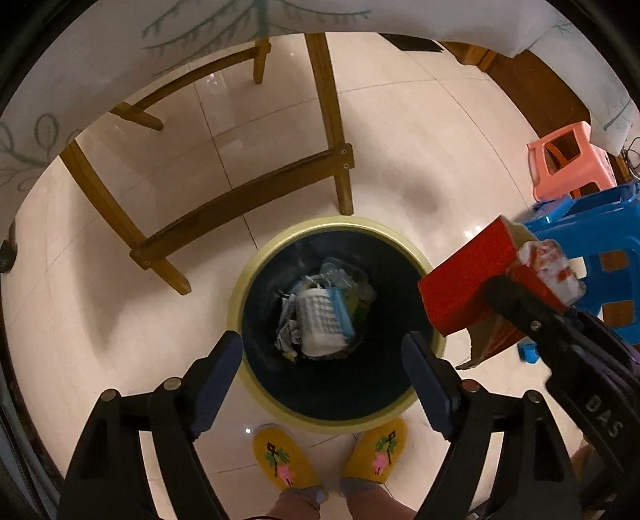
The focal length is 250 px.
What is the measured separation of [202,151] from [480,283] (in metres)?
0.652

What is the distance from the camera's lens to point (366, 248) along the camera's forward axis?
30.6 cm

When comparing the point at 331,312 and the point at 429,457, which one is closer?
the point at 331,312

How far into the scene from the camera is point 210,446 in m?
0.433

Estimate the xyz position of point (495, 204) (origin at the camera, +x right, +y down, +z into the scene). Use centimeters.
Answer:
(49.6, -18.9, 54.9)

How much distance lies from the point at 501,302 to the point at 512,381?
673 mm

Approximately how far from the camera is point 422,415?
467 mm

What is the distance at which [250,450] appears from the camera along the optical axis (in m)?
0.438

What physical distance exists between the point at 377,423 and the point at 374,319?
0.809 feet

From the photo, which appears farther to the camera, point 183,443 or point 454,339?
point 454,339

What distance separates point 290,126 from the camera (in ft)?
1.804

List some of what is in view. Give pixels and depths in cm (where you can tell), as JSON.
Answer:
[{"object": "red carton", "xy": [468, 288]}, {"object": "round bin", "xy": [256, 259], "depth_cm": 24.4}]

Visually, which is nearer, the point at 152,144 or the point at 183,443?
the point at 183,443

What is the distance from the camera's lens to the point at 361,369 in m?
0.380

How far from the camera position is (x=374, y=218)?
1.711ft

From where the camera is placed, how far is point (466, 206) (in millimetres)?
540

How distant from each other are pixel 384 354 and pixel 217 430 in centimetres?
41.3

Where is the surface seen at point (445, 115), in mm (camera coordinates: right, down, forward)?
(394, -485, 585)
